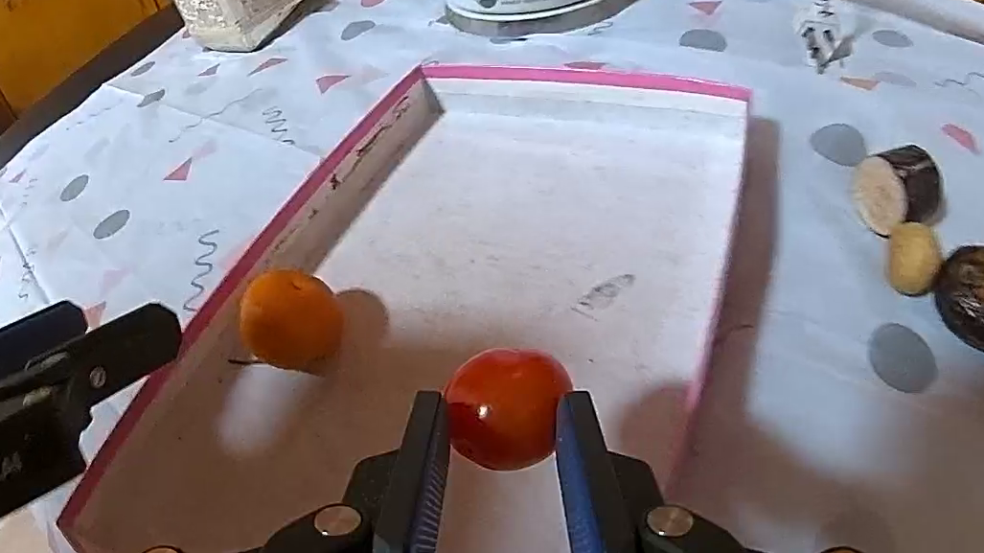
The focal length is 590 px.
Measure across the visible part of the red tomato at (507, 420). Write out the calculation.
Actual span: about 2.9 cm
Edges: (507, 348), (507, 471)
Span in pixels = 471 - 348 = 123 px
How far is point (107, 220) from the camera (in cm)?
34.9
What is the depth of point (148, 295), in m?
0.283
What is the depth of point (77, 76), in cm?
63.5
